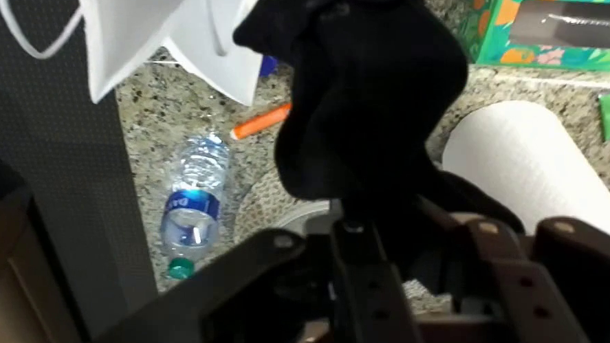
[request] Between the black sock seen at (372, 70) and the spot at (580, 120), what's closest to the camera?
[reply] the black sock seen at (372, 70)
